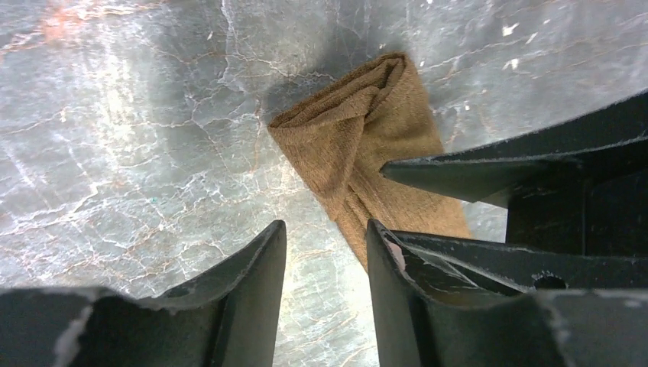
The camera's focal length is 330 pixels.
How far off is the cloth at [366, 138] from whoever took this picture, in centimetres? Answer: 18.7 centimetres
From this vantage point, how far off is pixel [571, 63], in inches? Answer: 9.5 inches
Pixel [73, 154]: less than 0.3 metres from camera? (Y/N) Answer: Y
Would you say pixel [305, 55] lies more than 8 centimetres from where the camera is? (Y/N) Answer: Y
